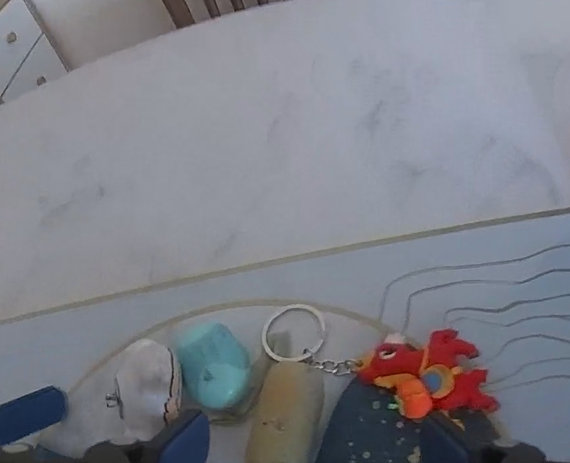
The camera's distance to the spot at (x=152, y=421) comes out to 179 mm.
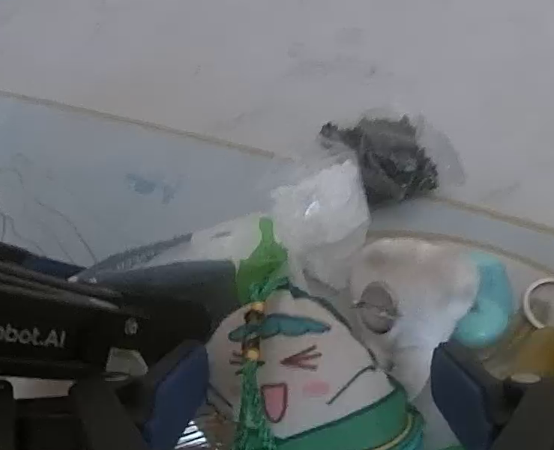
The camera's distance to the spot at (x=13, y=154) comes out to 332 mm.
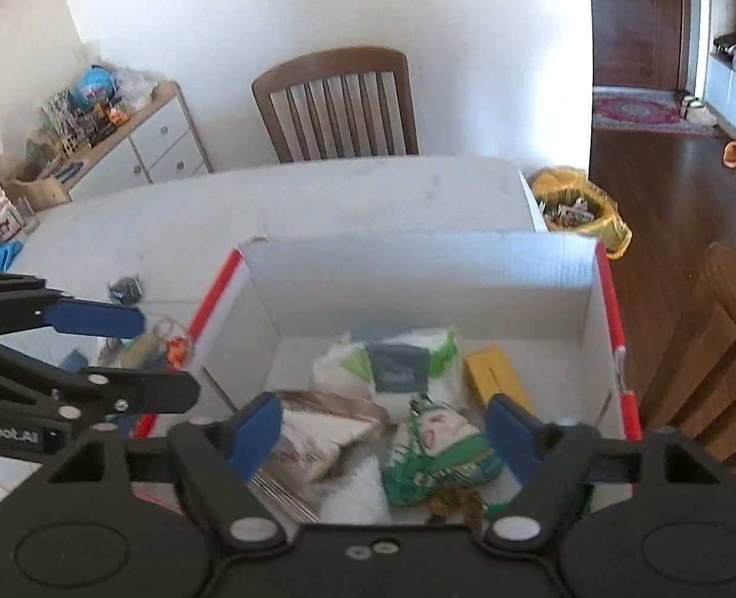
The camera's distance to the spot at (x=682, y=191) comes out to 1588 mm.
